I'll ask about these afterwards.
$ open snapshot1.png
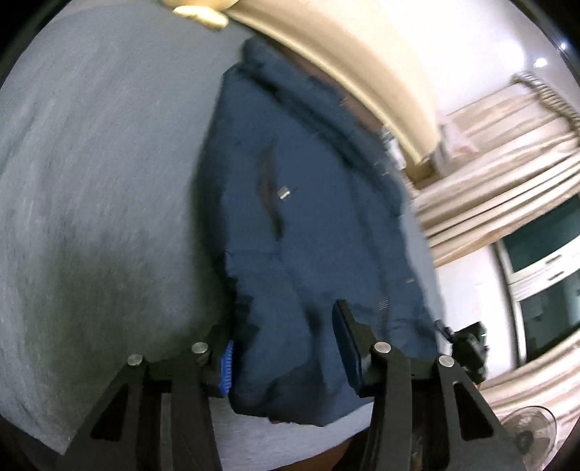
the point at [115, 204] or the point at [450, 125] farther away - The point at [450, 125]
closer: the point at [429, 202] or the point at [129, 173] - The point at [129, 173]
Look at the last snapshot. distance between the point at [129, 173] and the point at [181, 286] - 8.0cm
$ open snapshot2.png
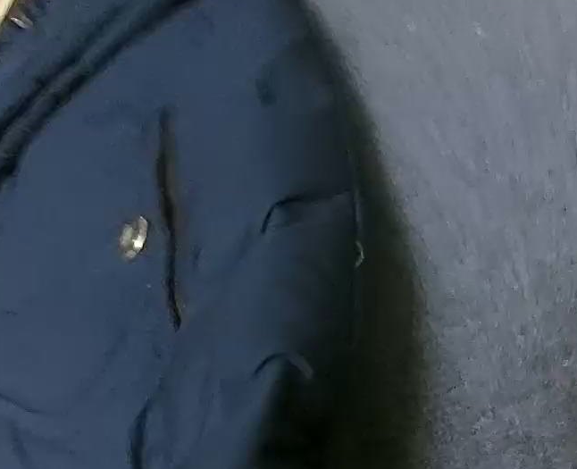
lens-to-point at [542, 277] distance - 10.9cm
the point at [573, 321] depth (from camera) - 10.0cm
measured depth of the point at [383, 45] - 17.8cm
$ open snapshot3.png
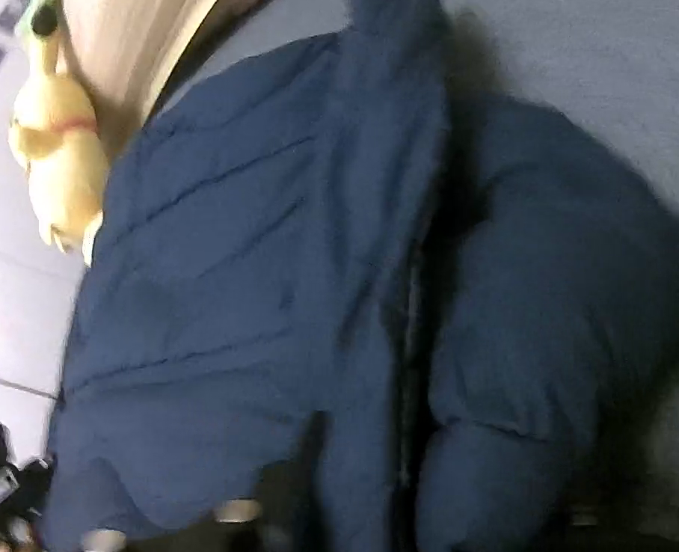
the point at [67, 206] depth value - 55.5cm
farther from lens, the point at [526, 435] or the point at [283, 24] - The point at [283, 24]
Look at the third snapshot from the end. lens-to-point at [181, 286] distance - 11.6cm
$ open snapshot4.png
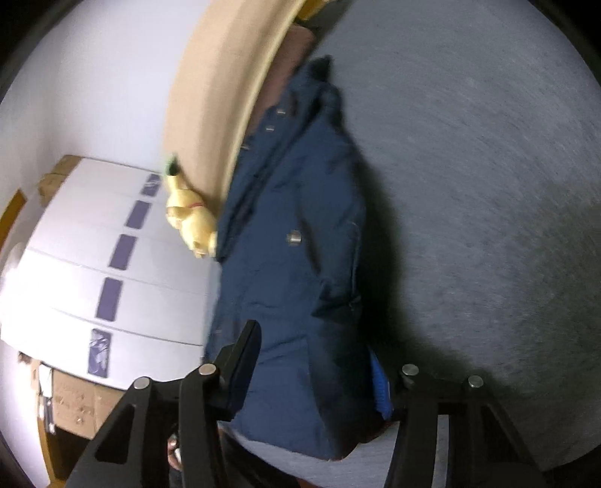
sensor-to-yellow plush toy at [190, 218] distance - 73.8cm
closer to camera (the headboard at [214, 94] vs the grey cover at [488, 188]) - The grey cover
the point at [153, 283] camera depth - 121.1cm
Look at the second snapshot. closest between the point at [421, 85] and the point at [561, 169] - The point at [561, 169]
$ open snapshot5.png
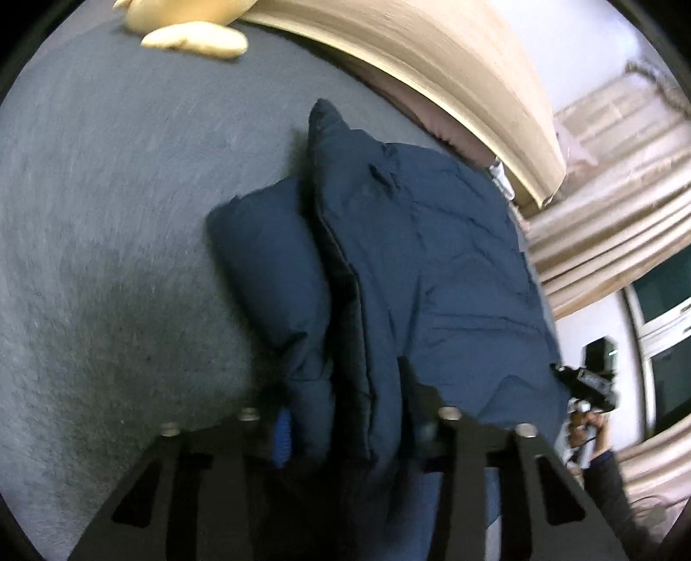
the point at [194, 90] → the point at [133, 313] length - 18.1cm
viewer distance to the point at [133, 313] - 8.2cm
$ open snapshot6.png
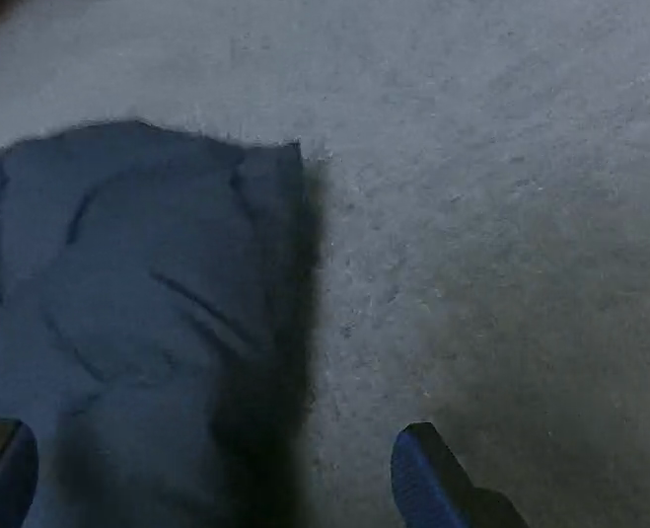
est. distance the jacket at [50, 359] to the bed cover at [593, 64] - 17.8cm
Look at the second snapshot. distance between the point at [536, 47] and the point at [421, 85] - 3.8cm
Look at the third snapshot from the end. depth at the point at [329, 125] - 20.5cm
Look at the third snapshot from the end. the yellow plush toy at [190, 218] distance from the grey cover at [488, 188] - 82.8cm
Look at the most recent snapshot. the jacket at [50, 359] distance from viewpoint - 15.1cm
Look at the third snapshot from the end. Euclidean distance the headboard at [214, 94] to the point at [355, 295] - 70.5cm
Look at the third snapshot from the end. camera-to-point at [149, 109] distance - 110.3cm
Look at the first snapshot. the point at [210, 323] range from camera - 12.0cm
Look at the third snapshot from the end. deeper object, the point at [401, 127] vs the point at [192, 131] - The point at [192, 131]
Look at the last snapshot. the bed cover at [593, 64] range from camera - 16.1cm
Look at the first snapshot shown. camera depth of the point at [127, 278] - 9.3cm
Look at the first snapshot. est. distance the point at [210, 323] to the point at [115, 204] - 9.1cm
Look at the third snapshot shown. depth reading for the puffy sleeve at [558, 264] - 8.6cm
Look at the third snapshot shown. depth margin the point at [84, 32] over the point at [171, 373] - 32.2cm
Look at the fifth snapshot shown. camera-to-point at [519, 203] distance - 131.8cm
